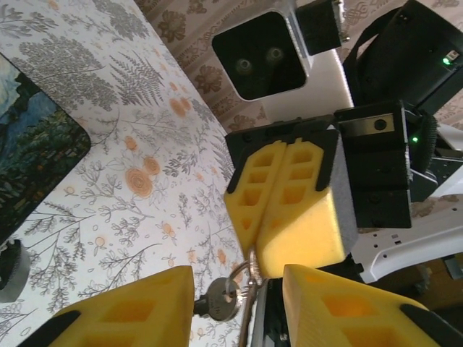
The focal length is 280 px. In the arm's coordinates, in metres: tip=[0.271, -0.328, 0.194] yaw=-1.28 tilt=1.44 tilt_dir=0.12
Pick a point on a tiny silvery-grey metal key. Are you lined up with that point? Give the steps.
Tiny silvery-grey metal key: pixel (218, 305)
Going straight down, the gripper lands: below the picture
Gap right in the picture: about 0.012 m
Gap up in the picture: about 0.001 m
Picture right, in the arm's axes = (cos(yaw), sin(yaw)) = (cos(-1.28), sin(-1.28)) = (0.287, -0.958)
Picture up, in the arm's axes = (-sin(yaw), cos(yaw)) = (0.958, 0.287)
Move = gap right * picture right + gap up * picture up = 0.012 * (0.287, -0.958) + 0.001 * (0.958, 0.287) = (0.004, -0.011) m
New position = tip + move = (0.271, -0.328) + (0.004, -0.011) = (0.275, -0.339) m
Distance to move = sqrt(0.004^2 + (-0.011)^2) = 0.012 m
Lined up (within 0.02 m)? 0.012 < 0.02, so yes
